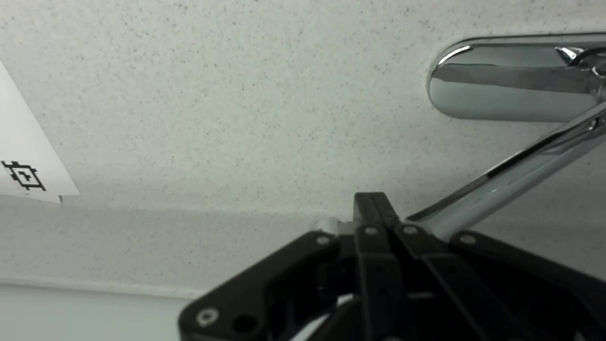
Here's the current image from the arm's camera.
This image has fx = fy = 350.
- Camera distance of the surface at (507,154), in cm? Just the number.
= 29
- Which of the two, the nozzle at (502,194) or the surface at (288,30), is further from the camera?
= surface at (288,30)
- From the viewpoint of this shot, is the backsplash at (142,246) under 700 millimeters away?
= yes
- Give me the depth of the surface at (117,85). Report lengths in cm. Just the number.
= 30
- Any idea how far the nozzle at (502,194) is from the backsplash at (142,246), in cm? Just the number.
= 31
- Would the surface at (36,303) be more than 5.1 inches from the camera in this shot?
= yes
